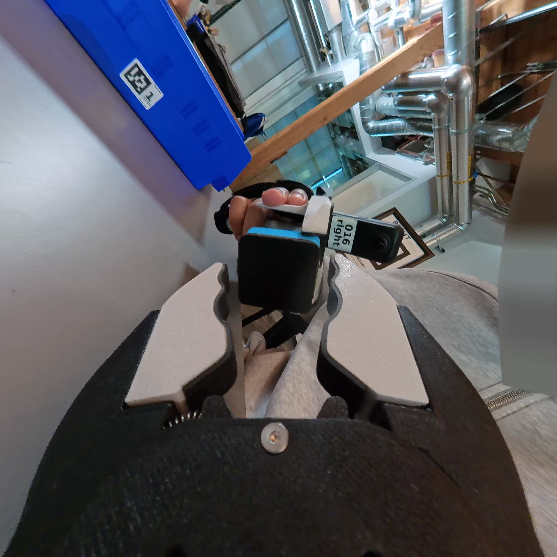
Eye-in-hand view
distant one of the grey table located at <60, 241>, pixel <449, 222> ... Pixel <449, 222>.
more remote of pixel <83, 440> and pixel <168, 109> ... Pixel <168, 109>.
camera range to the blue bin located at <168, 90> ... 291 millimetres.
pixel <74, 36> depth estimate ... 256 millimetres.
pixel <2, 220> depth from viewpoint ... 108 millimetres.
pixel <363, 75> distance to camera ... 2401 millimetres.
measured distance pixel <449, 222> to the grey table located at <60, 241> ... 3684 millimetres.
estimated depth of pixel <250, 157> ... 345 millimetres.
